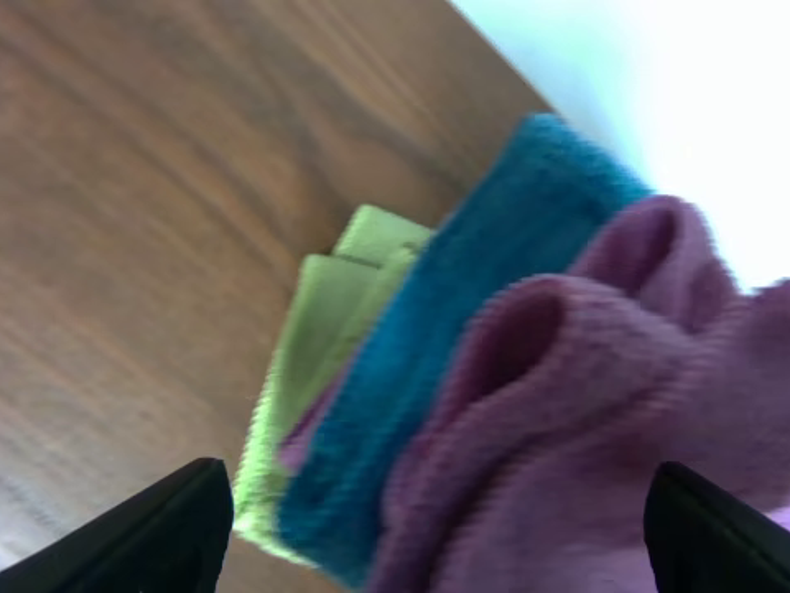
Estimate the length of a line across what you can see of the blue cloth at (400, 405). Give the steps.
Actual size ≈ 12.5 cm
Edges: (296, 548), (592, 145)
Apparent size = √((592 − 296)² + (548 − 145)²) = 500 px
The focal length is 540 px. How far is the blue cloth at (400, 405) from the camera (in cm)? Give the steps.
Depth = focal length × actual size / apparent size = 540 × 12.5 / 500 = 13.5 cm
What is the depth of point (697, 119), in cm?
26.5
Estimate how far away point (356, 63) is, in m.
0.23
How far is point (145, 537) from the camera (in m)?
0.07
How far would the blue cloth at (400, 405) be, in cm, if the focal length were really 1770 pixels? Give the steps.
Depth = focal length × actual size / apparent size = 1770 × 12.5 / 500 = 44.2 cm
